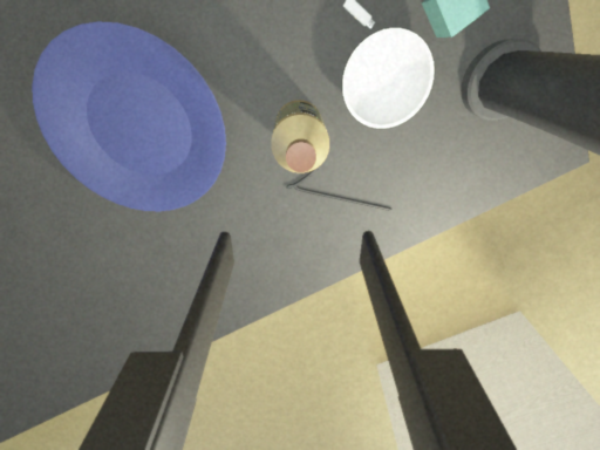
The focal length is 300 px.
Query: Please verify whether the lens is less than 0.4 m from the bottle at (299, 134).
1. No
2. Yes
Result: 2.
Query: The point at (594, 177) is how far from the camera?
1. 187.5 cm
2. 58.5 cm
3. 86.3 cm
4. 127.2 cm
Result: 4.
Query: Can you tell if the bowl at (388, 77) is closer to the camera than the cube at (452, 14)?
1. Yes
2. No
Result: 2.
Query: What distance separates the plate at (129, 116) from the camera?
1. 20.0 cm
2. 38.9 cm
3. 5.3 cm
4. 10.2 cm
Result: 2.
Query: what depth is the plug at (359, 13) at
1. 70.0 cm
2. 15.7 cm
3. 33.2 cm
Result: 3.
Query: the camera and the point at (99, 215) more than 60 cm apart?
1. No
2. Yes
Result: 1.
